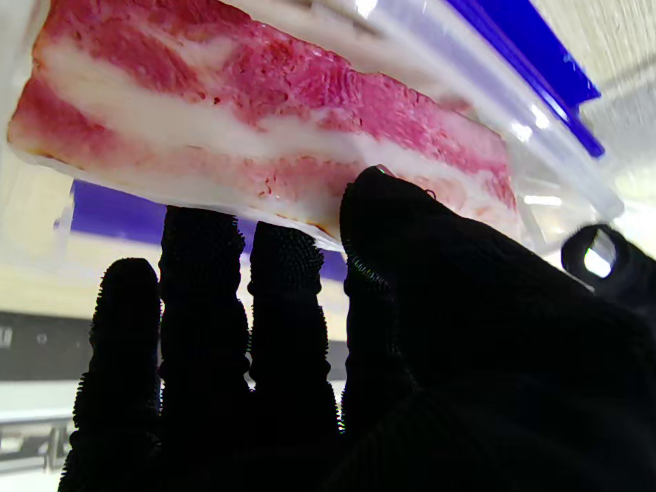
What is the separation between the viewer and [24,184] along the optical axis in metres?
0.182

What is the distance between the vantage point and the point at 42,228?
0.221 metres

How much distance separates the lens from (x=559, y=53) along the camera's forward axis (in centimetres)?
13.1

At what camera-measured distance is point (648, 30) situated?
0.157m

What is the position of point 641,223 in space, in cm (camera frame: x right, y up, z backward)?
(27.6, 2.0, -34.2)

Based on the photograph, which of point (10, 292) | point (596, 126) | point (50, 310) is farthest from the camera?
point (50, 310)

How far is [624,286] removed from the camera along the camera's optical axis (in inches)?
5.74

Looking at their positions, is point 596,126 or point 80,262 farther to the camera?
point 80,262

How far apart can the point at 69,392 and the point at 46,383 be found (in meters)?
0.023

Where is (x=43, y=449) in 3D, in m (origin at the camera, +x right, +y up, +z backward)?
(-0.255, -0.183, -0.315)

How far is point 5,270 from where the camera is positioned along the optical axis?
26.3 cm

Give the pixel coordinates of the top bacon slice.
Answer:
(265, 130)

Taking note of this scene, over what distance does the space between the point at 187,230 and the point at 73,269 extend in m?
0.241

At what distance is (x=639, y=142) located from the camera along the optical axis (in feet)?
0.750

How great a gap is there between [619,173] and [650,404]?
268 millimetres

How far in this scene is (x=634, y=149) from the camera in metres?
0.235

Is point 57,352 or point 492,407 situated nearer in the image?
point 492,407

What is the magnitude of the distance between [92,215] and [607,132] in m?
0.265
